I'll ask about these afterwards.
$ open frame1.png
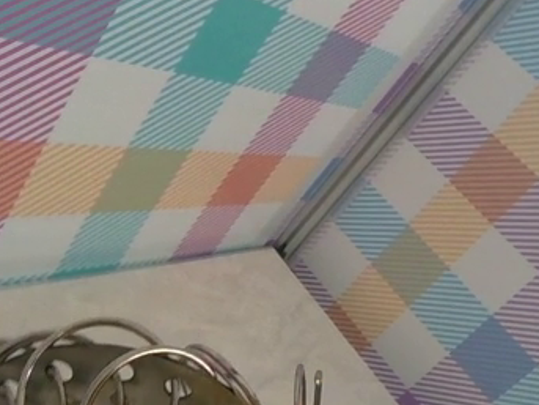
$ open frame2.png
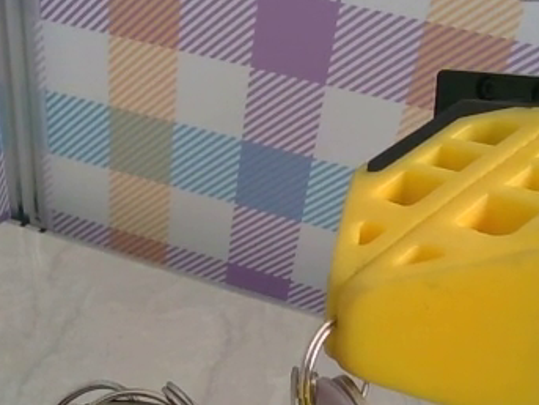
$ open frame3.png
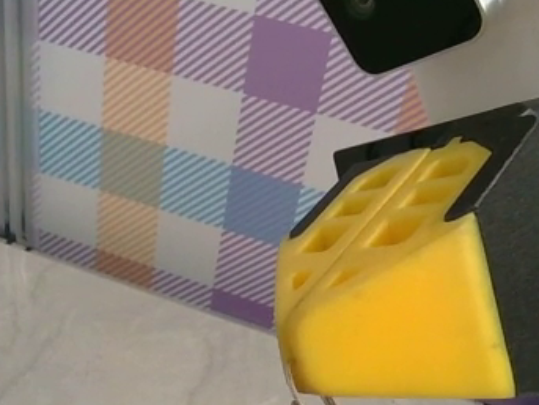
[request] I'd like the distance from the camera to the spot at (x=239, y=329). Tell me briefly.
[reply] 72 centimeters from the camera.
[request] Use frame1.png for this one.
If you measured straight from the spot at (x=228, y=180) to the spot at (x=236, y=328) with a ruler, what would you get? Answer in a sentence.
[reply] It's about 18 centimeters.
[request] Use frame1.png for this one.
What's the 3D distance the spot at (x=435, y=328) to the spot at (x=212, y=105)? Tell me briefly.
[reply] approx 48 centimeters
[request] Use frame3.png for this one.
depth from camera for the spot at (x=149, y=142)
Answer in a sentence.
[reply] That's 77 centimeters.
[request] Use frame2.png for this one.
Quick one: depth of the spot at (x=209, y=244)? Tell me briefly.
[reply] 82 centimeters from the camera.
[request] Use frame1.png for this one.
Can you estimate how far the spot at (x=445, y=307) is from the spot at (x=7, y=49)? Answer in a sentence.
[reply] My estimate is 67 centimeters.
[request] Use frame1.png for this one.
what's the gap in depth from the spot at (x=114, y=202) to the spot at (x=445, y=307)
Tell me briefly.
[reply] About 23 centimeters.
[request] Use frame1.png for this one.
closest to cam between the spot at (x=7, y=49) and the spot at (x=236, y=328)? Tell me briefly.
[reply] the spot at (x=7, y=49)
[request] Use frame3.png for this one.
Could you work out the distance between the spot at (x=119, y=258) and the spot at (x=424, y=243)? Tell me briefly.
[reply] Roughly 78 centimeters.
